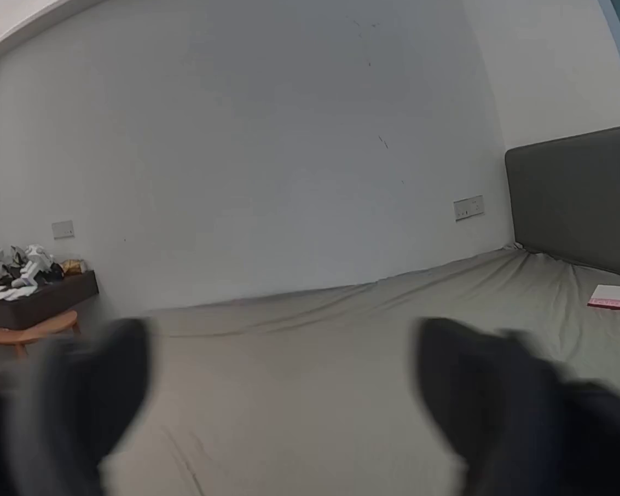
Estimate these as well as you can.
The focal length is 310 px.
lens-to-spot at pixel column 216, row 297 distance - 4.9 ft
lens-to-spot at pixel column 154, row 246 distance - 4.7 ft
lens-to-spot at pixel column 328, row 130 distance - 4.5 ft
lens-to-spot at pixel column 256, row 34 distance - 4.1 ft
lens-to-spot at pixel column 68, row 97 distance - 4.2 ft
